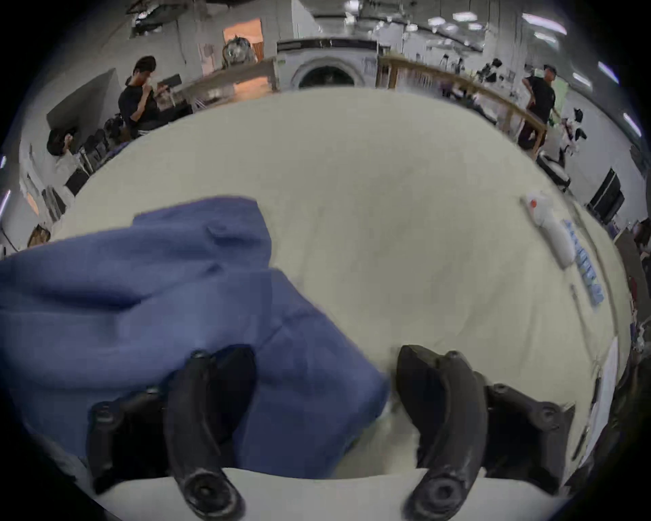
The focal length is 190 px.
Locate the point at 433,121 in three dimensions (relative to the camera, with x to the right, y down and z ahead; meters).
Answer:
(0.250, -0.321, 0.324)

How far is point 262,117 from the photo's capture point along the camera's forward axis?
338 millimetres

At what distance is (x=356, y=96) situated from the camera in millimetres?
408

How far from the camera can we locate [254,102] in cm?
44.1

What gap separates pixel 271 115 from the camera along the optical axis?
339mm

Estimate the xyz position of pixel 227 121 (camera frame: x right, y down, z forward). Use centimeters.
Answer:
(-24.2, -34.3, 35.5)

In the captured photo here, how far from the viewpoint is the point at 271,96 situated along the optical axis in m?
0.463

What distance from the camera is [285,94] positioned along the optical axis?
458 millimetres

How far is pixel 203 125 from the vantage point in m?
0.371

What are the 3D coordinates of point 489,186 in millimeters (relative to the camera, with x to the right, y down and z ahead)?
(272, -123, 228)

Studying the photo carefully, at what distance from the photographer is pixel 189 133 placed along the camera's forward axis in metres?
0.356

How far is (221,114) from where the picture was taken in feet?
1.350
